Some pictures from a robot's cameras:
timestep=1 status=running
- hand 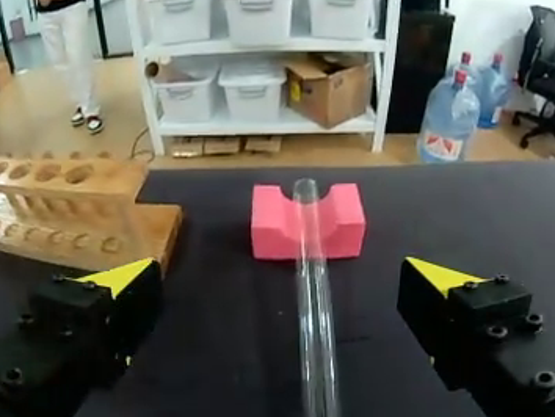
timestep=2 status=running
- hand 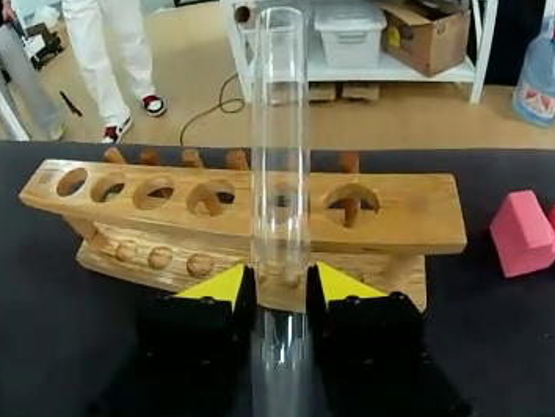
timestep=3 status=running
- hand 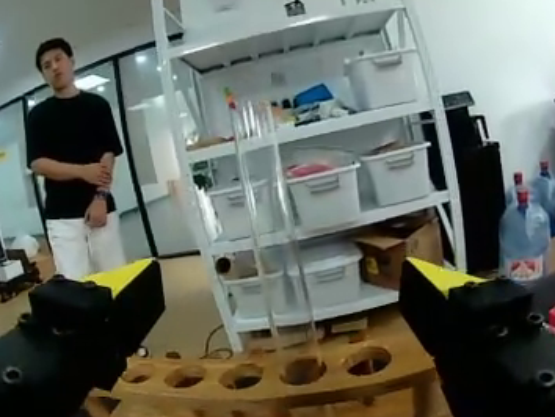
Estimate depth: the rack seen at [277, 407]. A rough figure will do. 14 cm
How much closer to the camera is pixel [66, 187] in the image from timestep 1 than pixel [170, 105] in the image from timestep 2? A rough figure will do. 157 cm
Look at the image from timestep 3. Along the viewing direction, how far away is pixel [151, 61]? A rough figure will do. 305 cm
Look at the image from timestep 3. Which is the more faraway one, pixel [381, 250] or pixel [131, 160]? Pixel [131, 160]
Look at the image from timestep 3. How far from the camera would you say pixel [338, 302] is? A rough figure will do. 147 cm
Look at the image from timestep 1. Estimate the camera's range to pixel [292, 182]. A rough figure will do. 31 cm
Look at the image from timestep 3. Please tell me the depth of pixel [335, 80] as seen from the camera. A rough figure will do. 172 cm
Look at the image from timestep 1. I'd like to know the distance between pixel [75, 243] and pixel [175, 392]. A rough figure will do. 14 cm
